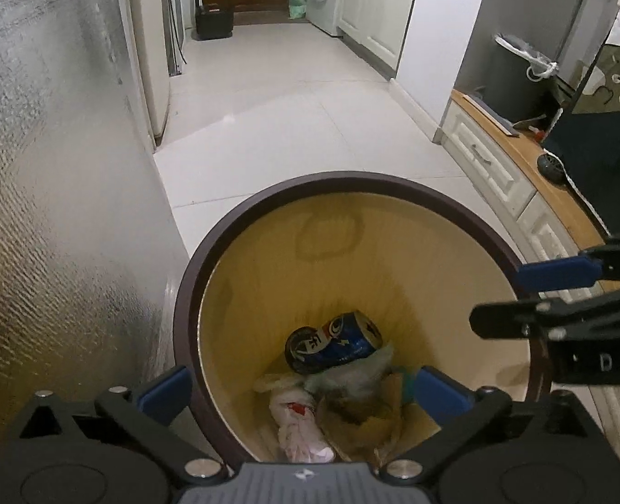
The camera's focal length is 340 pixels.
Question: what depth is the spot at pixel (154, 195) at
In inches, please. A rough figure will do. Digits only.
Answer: 16

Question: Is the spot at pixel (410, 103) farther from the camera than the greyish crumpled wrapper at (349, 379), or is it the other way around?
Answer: spot at pixel (410, 103)

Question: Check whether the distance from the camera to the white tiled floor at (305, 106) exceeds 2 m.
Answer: no

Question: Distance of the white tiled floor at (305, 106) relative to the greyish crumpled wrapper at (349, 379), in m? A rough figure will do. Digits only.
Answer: 1.25

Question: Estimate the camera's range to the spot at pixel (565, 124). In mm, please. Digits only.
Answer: 754

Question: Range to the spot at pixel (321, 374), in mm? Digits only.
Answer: 379

